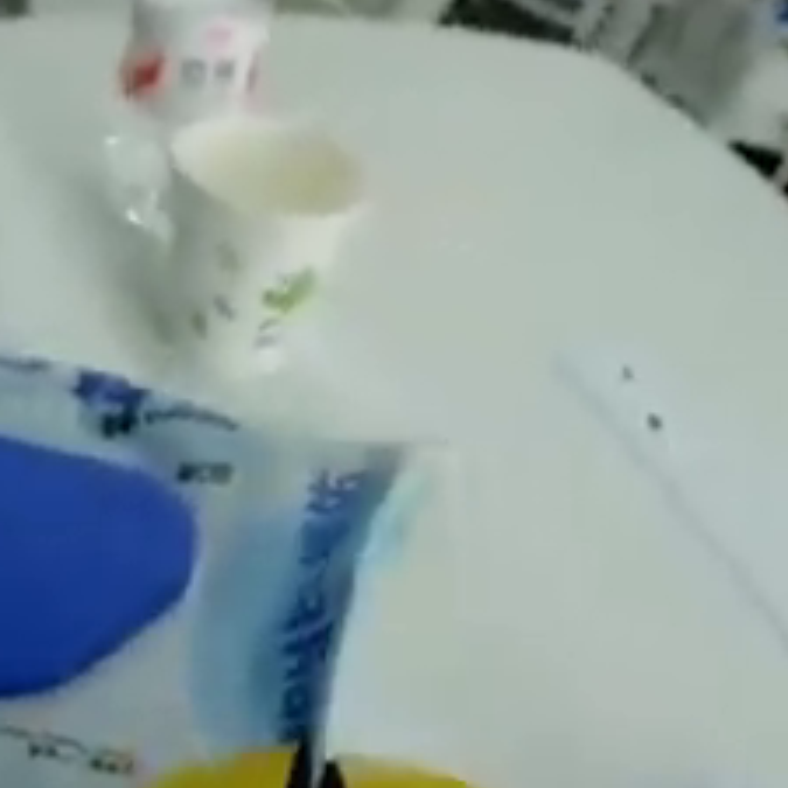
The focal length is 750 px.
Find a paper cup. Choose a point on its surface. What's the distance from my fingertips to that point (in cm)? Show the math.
Where the fingertips would meet: pixel (374, 734), depth ≈ 12.8 cm
Paper cup: pixel (278, 236), depth ≈ 24.1 cm
Forward = object depth − fingertip depth = 24.1 − 12.8 = 11.3 cm
Right of the fingertips ≈ -2.3 cm
Down from the fingertips ≈ -12.0 cm
Distance = √(forward² + right² + down²) = √(11.3² + (-2.3)² + (-12.0)²) = 16.6 cm
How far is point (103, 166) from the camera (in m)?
0.370
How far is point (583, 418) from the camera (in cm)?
33.1
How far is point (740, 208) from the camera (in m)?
0.623
